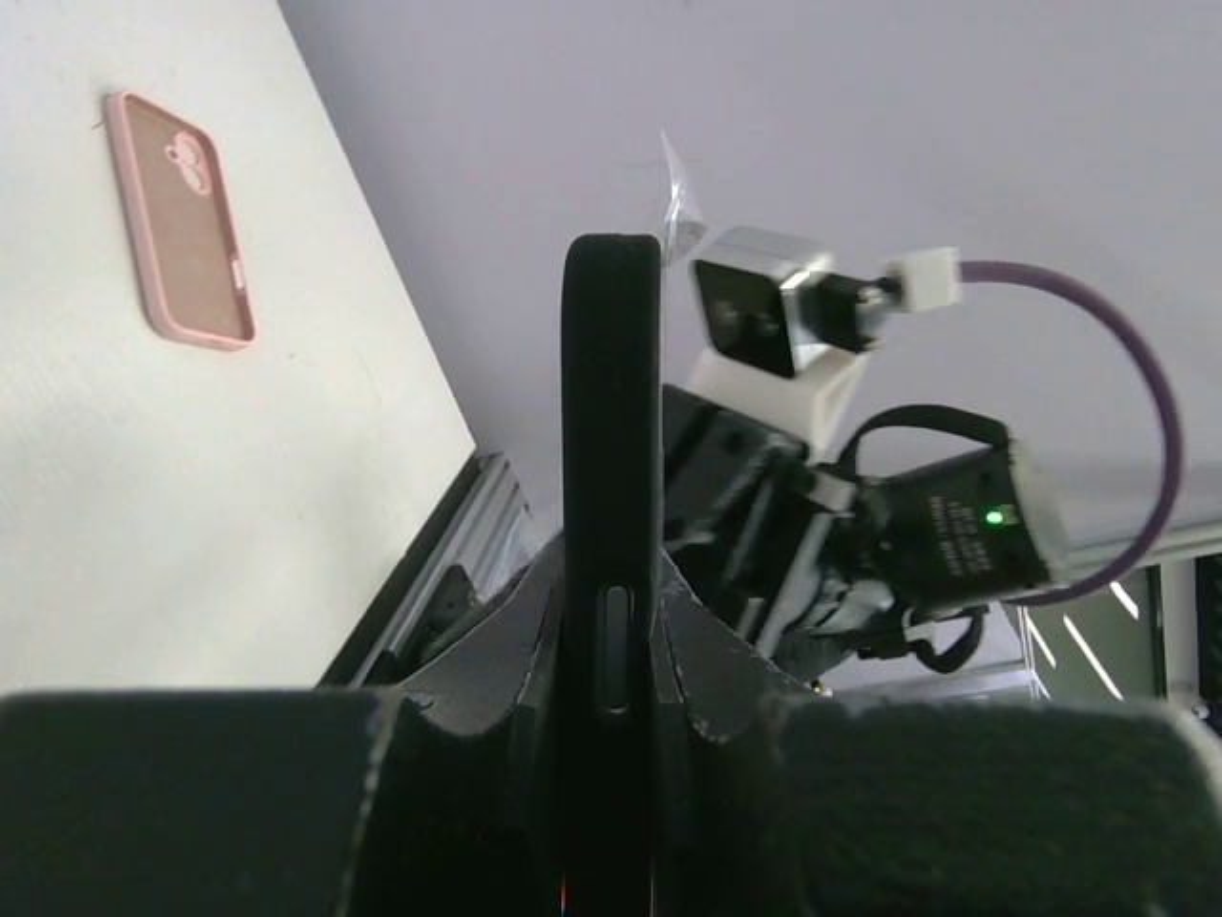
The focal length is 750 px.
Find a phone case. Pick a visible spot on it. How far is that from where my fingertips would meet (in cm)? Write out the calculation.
Where the fingertips would meet: pixel (608, 556), depth: about 14.9 cm
Phone case: pixel (180, 224), depth: about 45.2 cm
Ahead = object depth - fingertip depth = 45.2 - 14.9 = 30.3 cm
Right of the fingertips: about -26.5 cm
Down from the fingertips: about -16.7 cm
Straight-line distance = sqrt(ahead^2 + right^2 + down^2) = sqrt(30.3^2 + (-26.5)^2 + (-16.7)^2) = 43.6 cm
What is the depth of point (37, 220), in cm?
36.8
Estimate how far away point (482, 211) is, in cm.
73.8
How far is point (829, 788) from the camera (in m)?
0.032
